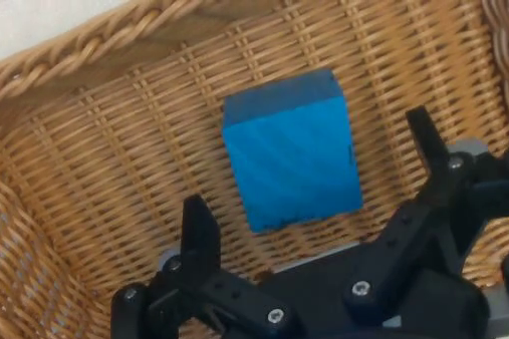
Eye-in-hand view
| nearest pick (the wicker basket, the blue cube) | the blue cube |
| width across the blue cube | 50 mm |
